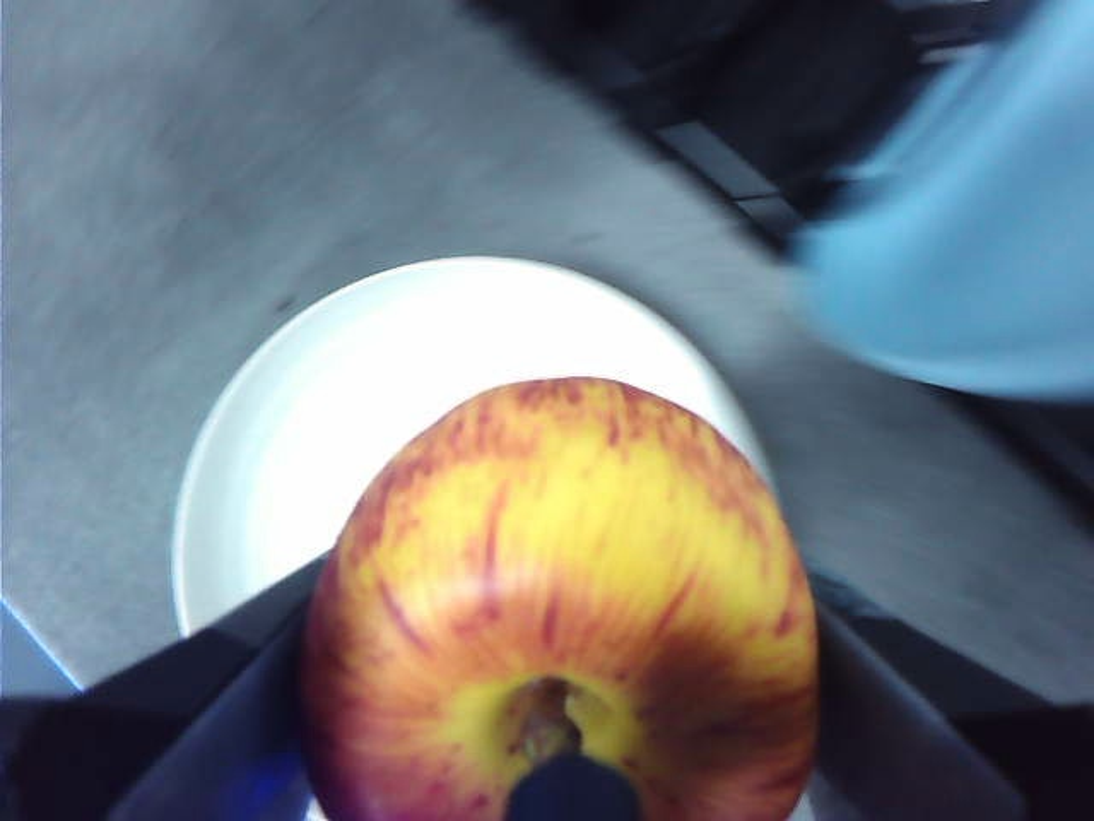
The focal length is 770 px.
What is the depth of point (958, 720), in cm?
8.1
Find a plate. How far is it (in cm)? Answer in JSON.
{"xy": [339, 389], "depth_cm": 29.5}
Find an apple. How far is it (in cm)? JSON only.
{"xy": [568, 573], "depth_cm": 8.3}
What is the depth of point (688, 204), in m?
0.304
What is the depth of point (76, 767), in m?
0.065
